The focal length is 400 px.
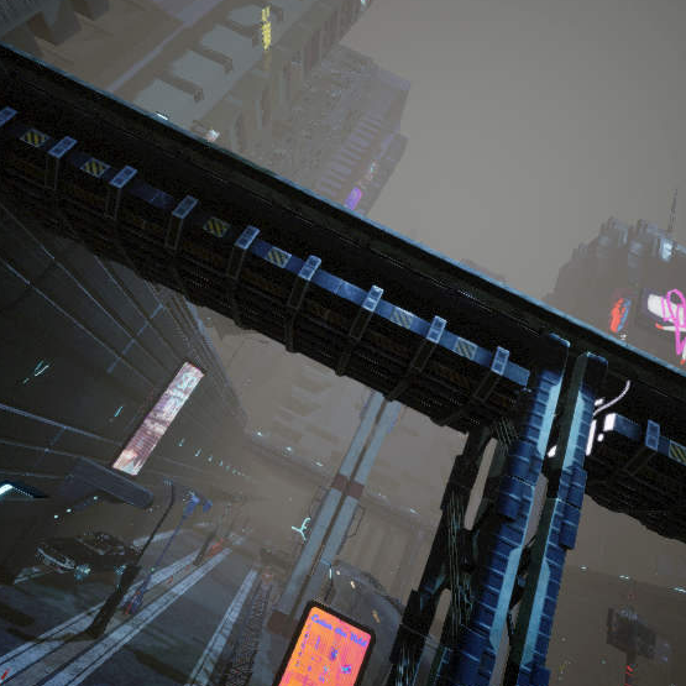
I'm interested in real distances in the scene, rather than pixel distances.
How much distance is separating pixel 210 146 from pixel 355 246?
3.32m

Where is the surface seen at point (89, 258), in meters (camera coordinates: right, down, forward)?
(-7.93, -2.65, 12.77)

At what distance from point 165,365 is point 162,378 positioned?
953 mm

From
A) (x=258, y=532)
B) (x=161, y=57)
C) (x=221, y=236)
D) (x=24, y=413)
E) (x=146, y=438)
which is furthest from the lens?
(x=258, y=532)

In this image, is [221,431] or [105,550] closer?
[105,550]

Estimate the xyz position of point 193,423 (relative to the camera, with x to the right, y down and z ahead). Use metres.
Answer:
(-11.04, 5.94, 30.04)

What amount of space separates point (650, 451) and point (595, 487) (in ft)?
5.86

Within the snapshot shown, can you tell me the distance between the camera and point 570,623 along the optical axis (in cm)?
3850

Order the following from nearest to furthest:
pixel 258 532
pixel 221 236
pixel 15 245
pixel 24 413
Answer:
pixel 221 236 → pixel 15 245 → pixel 24 413 → pixel 258 532

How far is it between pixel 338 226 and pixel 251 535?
218ft

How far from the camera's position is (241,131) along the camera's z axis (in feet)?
163

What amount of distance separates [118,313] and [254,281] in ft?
33.5

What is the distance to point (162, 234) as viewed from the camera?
789cm

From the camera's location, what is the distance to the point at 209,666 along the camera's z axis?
1724 cm

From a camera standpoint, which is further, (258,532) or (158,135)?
(258,532)

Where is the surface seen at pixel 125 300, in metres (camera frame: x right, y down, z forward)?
(-8.26, -1.62, 15.47)

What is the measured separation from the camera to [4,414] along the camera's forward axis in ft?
41.4

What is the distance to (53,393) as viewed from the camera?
14574mm

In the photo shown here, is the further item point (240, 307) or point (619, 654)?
point (619, 654)

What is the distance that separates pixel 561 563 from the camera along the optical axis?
6.25 metres

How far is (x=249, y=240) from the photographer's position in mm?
7595

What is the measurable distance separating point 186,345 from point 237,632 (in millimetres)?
16081

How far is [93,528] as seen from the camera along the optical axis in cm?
2298
